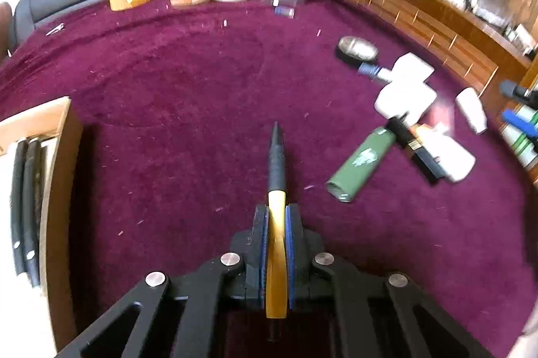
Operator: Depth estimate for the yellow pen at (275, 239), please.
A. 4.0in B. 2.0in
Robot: A. 4.0in
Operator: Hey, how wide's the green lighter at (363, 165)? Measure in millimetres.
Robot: 21mm
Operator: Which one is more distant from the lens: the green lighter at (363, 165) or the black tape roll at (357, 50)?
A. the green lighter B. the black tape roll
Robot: B. the black tape roll
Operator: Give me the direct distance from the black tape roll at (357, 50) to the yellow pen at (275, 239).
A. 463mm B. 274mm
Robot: B. 274mm
